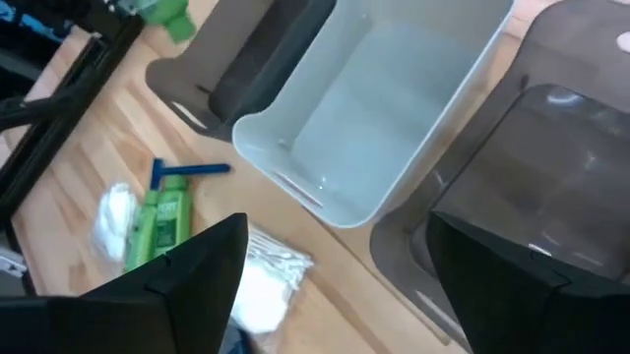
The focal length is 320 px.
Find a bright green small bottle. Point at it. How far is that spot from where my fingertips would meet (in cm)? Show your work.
Where the fingertips would meet: pixel (345, 231), depth ≈ 10.9 cm
Bright green small bottle: pixel (171, 234), depth ≈ 33.9 cm
Forward = object depth - fingertip depth = 33.9 - 10.9 = 23.0 cm
Right of the fingertips ≈ -16.1 cm
Down from the fingertips ≈ 4.3 cm
Total distance = √(forward² + right² + down²) = √(23.0² + (-16.1)² + 4.3²) = 28.4 cm
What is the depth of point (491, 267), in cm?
7.9
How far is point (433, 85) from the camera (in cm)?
28.1
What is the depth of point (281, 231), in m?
0.315
